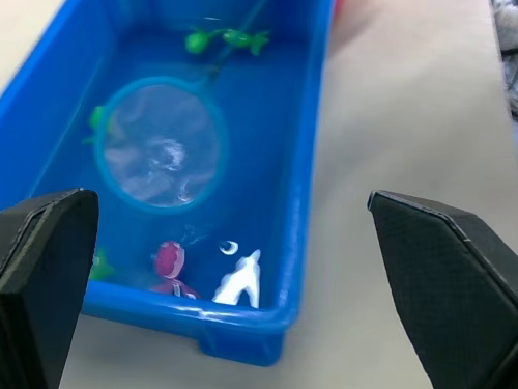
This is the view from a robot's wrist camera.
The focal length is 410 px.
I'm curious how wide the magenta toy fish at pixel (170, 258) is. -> 17 mm
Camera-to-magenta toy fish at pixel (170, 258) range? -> 236 mm
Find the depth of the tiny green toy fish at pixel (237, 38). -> 321 mm
